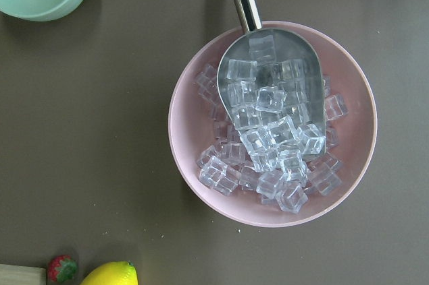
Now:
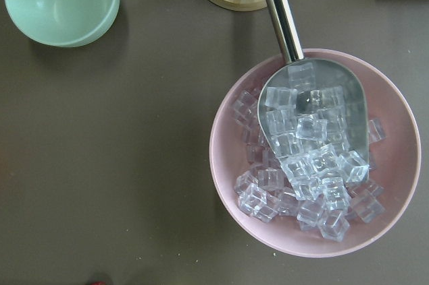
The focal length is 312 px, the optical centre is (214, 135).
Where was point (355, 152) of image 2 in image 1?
[314, 125]
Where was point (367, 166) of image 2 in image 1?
[323, 137]
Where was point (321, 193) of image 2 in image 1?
[280, 166]
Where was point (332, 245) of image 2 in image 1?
[290, 216]
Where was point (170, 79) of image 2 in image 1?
[141, 55]
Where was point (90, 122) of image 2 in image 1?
[60, 97]
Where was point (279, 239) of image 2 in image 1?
[237, 211]
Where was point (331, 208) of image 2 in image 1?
[288, 179]
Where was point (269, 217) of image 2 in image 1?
[231, 190]
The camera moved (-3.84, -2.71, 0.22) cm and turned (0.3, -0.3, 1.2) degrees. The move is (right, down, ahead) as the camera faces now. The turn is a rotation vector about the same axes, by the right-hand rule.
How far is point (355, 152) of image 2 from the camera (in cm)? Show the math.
Match in image 1: (314, 125)
Lens distortion: small
Corrected for the turn = (314, 125) rotated by (-0.3, 0.3, -1.2) degrees = (316, 125)
Shift in x = 316 - 355 = -39 px
Pixels from centre = 316 - 214 = 102 px
Depth = (focal length * move right - pixels from centre * move ahead) / shift = (312 * (-3.84) - 102 * 0.22) / (-39) = (-1198.08 - 22.44) / (-39) = -1220.52 / (-39) = 31.3 cm
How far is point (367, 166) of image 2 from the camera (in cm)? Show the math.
Match in image 1: (323, 137)
Lens distortion: small
Corrected for the turn = (323, 137) rotated by (-0.3, 0.3, -1.2) degrees = (325, 136)
Shift in x = 325 - 367 = -42 px
Pixels from centre = 325 - 214 = 111 px
Depth = (focal length * move right - pixels from centre * move ahead) / shift = (312 * (-3.84) - 111 * 0.22) / (-42) = (-1198.08 - 24.42) / (-42) = -1222.5 / (-42) = 29.1 cm
